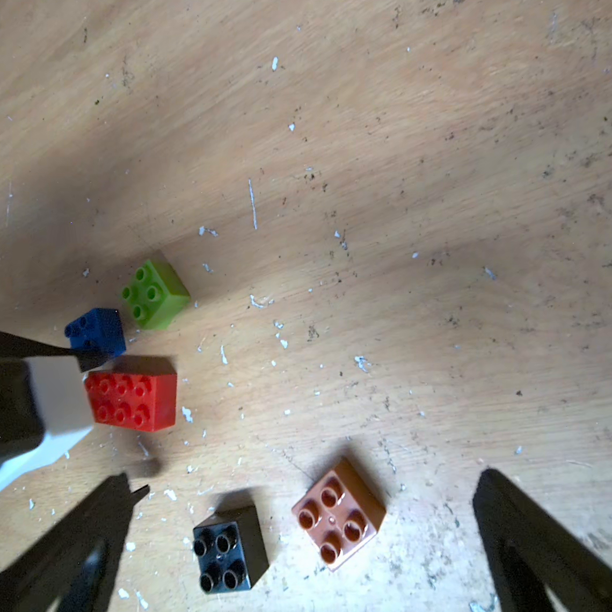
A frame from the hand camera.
- how wide would u say the orange brick at (338,512) is
Answer in cm.
- 3.5cm
- Find the depth of the orange brick at (338,512). Answer in cm.
- 17.0cm
- I want to know how far the black brick at (229,548) is from the camera. Answer in cm.
- 18.7cm
